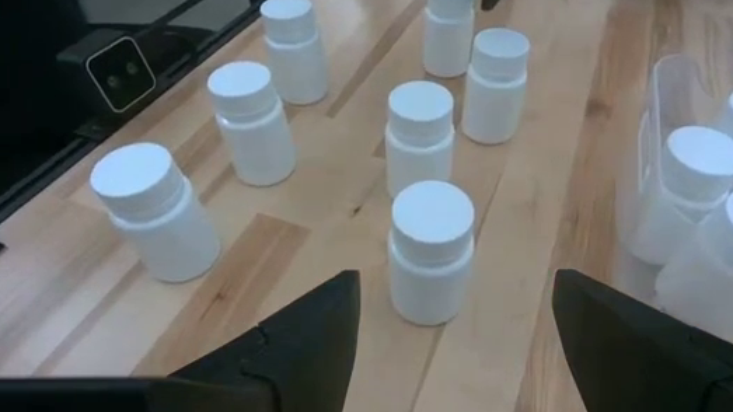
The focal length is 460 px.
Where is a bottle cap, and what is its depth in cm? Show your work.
Location: (502, 45)
Opposite edges: (472, 50), (527, 58)
Size in the image = √((527 - 472)² + (58 - 50)²) = 56 px
Physical size ≈ 3.4 cm
Distance = focal length · physical size / size in the image = 460 · 3.4 / 56 = 27.9 cm
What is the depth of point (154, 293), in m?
0.25
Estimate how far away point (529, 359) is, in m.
0.23
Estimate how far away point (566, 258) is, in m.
0.27
